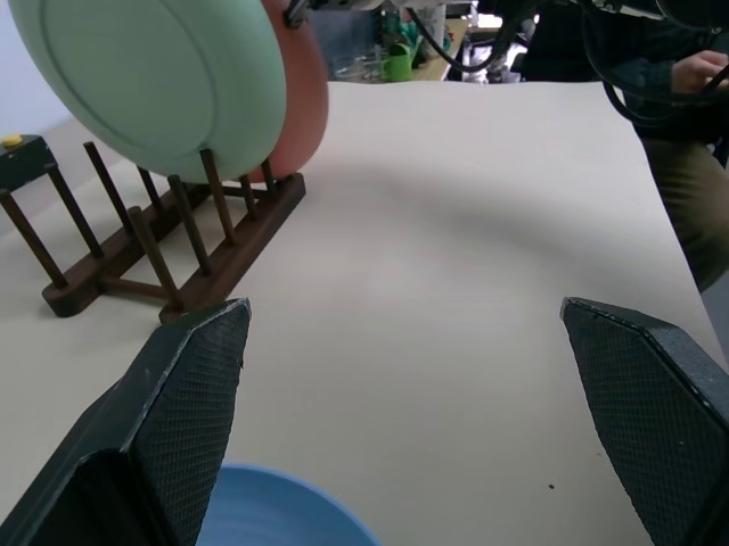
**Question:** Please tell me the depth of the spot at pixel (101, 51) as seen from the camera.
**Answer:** Approximately 276 mm.

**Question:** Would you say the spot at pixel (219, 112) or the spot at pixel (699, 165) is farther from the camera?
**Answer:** The spot at pixel (699, 165), by depth.

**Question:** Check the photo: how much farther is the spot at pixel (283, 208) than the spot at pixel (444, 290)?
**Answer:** That's about 85 mm.

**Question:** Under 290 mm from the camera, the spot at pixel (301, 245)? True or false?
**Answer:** False.

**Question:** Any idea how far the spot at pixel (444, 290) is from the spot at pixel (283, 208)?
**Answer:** Around 168 mm, point to point.

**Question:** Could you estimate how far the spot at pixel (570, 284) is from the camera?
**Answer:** Estimated at 308 mm.

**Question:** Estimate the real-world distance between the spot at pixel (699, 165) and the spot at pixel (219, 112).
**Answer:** Approximately 954 mm.

